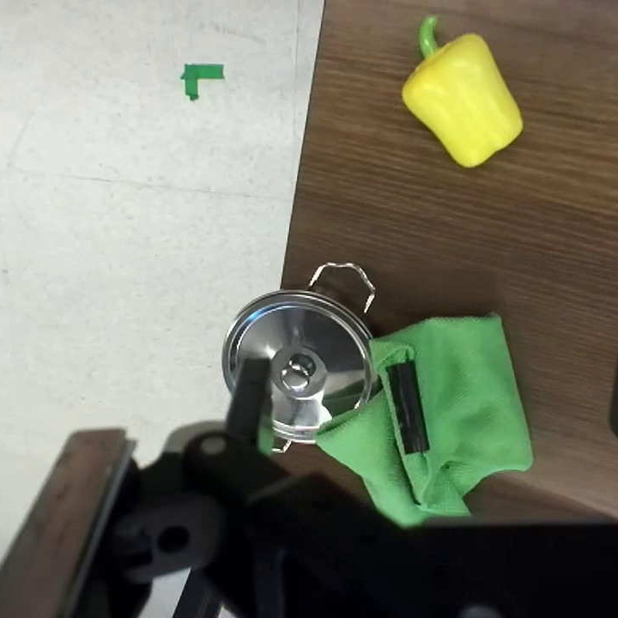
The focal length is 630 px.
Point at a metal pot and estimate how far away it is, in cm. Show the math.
Position in the image: (294, 329)
Edges: (269, 293), (356, 408)
Apparent span = sqrt((356 - 269)**2 + (408 - 293)**2) = 144 px
Actual span ~ 9.2 cm
Distance = focal length * actual span / apparent span = 630 * 9.2 / 144 = 40.2 cm
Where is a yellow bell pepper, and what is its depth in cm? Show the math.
Position in the image: (459, 97)
Edges: (420, 45), (508, 143)
Apparent span = sqrt((508 - 420)**2 + (143 - 45)**2) = 132 px
Actual span ~ 7.2 cm
Distance = focal length * actual span / apparent span = 630 * 7.2 / 132 = 34.4 cm
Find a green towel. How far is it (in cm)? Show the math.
Position in the image: (421, 483)
Edges: (321, 448), (519, 399)
Apparent span = sqrt((519 - 321)**2 + (448 - 399)**2) = 204 px
Actual span ~ 12.7 cm
Distance = focal length * actual span / apparent span = 630 * 12.7 / 204 = 39.2 cm
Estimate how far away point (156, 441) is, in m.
1.389
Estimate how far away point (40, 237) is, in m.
1.267
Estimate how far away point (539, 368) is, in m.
0.396
